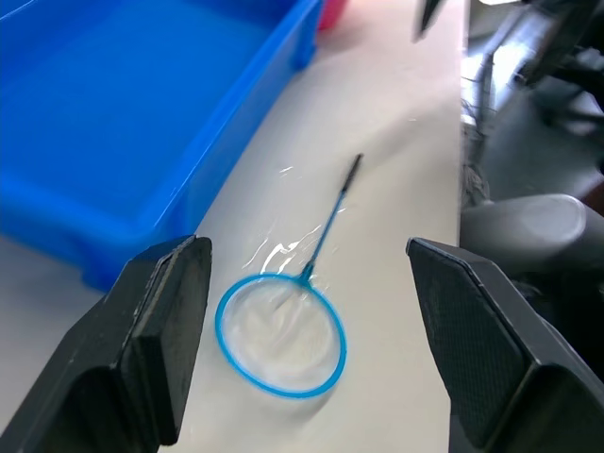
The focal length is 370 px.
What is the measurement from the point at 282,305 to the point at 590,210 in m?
0.365

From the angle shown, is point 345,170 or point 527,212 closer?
point 345,170

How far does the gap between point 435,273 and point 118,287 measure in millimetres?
64

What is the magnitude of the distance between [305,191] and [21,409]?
8.32 inches

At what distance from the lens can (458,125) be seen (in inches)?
12.95

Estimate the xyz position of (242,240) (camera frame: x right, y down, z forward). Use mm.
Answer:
(-35, 9, 223)

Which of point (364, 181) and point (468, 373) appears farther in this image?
point (364, 181)

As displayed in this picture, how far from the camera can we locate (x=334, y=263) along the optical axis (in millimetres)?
225

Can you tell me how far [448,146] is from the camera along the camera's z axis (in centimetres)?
31.1

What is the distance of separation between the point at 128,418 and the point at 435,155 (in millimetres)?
293

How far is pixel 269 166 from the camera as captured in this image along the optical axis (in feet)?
0.854

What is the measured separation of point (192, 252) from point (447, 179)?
0.253 metres

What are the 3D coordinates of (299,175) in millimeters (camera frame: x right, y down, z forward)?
(-1, -35, 261)

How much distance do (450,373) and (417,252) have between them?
3.0 centimetres

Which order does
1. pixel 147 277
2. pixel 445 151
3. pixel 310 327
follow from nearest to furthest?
pixel 147 277, pixel 310 327, pixel 445 151

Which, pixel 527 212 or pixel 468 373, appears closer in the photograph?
pixel 468 373

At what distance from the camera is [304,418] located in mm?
175

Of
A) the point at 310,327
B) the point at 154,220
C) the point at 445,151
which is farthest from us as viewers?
the point at 445,151

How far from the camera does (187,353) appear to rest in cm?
7.2

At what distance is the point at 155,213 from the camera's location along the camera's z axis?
143mm

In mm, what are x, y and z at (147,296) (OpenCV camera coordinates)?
(-26, 12, 63)

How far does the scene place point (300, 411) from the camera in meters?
0.177

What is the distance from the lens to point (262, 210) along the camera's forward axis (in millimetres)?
237
